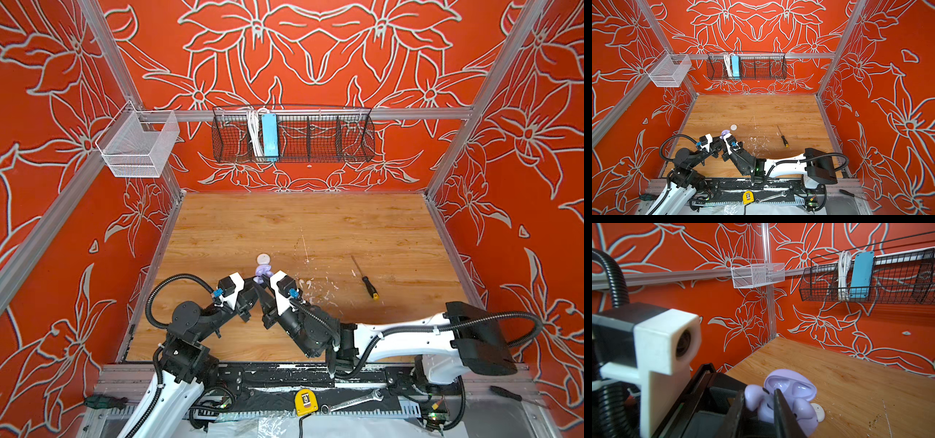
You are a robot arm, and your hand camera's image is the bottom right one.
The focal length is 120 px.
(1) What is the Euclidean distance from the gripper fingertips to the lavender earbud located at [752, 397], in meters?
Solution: 0.007
